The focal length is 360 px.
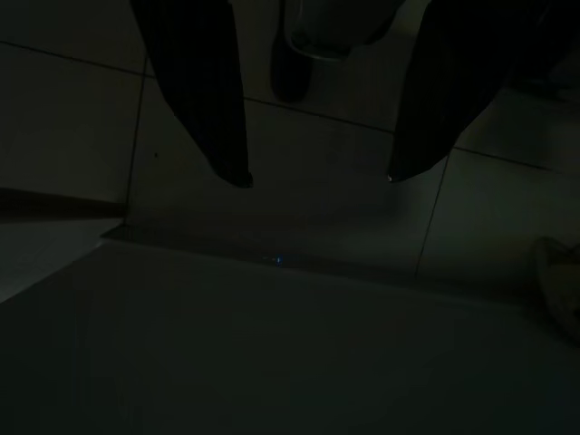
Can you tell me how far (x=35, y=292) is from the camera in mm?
406

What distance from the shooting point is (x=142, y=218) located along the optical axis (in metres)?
0.66

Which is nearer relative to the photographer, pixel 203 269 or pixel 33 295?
pixel 33 295

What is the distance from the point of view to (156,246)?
1.990ft

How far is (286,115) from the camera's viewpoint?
0.65m

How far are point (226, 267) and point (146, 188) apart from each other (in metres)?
0.21

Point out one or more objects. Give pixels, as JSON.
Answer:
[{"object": "tiled floor", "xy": [317, 217]}]

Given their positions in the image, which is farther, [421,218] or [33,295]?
[421,218]

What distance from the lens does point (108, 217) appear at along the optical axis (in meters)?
0.63

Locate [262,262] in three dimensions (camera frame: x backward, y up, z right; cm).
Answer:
(-64.0, -7.1, -5.1)

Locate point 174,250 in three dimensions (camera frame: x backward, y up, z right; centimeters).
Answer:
(-60.6, -4.8, -19.6)

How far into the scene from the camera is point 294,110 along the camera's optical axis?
0.65m

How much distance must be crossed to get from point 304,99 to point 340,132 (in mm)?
91

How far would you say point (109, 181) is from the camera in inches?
25.32

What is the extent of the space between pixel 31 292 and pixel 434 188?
0.69 metres

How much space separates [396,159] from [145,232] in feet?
2.07

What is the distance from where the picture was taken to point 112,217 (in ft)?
2.09
